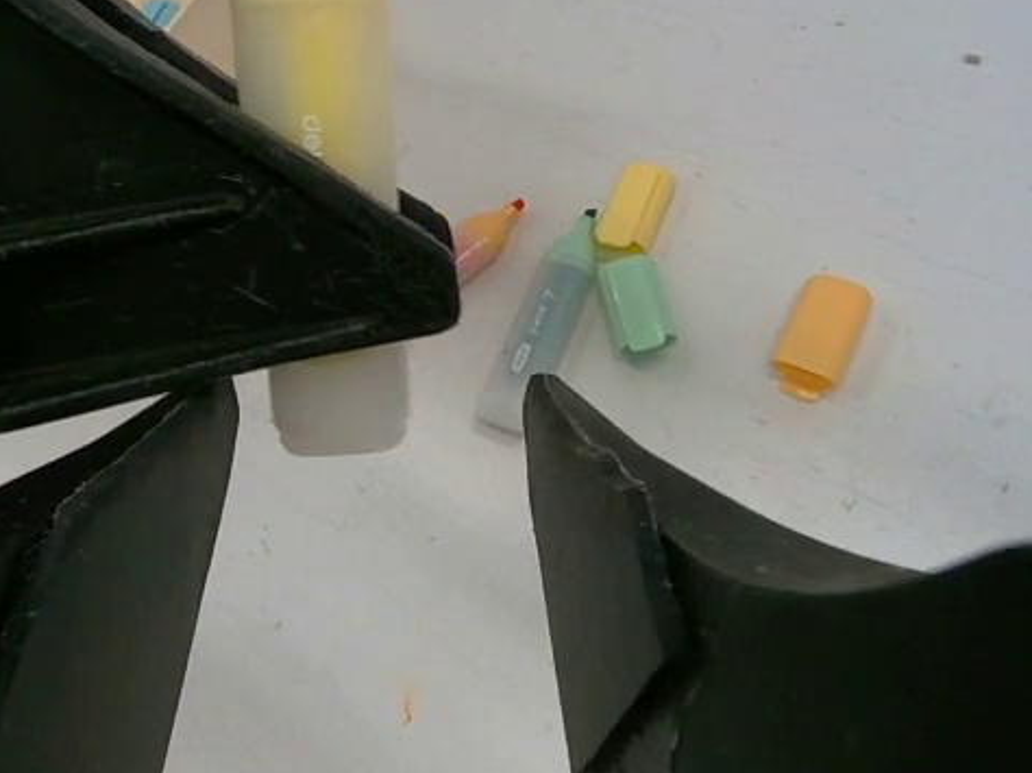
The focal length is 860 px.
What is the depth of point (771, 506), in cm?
29.9
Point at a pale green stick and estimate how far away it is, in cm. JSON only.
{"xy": [541, 332], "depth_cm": 34.6}
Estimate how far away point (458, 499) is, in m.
0.340
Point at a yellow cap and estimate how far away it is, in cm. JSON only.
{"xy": [634, 205], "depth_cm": 35.5}
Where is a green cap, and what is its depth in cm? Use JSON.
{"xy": [636, 303], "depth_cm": 33.5}
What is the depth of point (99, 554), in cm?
9.0
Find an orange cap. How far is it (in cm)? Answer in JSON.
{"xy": [821, 334], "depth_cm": 30.3}
